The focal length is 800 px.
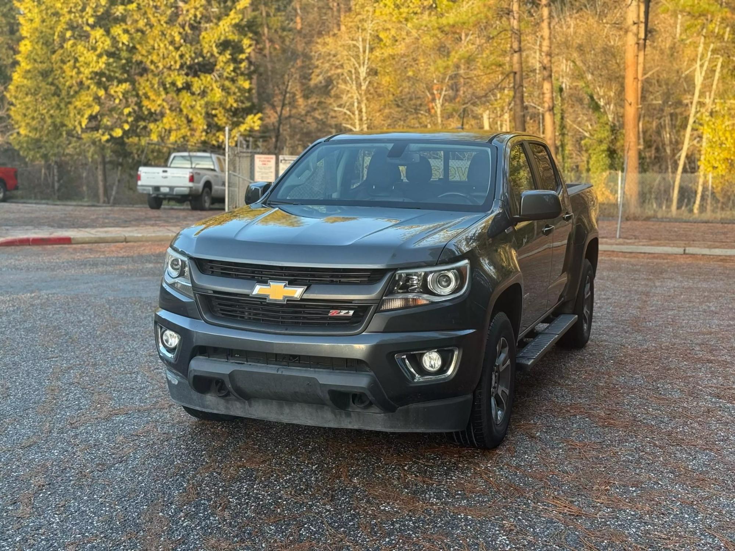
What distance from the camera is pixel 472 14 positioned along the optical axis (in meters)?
26.6

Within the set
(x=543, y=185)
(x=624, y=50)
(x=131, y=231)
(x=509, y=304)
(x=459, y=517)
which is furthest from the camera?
(x=624, y=50)

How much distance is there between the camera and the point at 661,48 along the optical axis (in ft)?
115

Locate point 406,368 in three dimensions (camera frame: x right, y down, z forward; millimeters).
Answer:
(198, 469, 4039)

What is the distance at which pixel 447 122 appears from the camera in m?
42.7

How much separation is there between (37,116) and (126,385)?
3101 cm

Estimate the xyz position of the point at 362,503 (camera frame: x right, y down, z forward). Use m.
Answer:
(-0.02, 1.12, 3.94)

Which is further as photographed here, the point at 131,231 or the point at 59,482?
the point at 131,231

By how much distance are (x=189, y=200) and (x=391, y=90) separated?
65.4ft

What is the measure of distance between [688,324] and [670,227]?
15.0 meters

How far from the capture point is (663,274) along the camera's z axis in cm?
1316

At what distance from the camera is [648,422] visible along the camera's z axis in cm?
527

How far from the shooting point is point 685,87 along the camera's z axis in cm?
3406

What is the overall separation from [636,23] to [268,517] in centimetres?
2616

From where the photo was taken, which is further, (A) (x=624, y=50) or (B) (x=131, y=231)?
(A) (x=624, y=50)

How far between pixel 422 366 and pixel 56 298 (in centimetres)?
683

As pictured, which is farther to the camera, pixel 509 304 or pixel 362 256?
pixel 509 304

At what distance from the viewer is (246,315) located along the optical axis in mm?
4199

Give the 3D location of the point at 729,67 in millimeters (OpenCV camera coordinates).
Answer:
(13942, -8029, 30781)

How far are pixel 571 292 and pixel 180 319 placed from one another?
150 inches

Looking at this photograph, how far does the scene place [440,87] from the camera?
136 feet

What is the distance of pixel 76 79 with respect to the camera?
3281cm

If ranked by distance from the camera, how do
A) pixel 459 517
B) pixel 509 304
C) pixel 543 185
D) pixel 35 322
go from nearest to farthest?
pixel 459 517, pixel 509 304, pixel 543 185, pixel 35 322
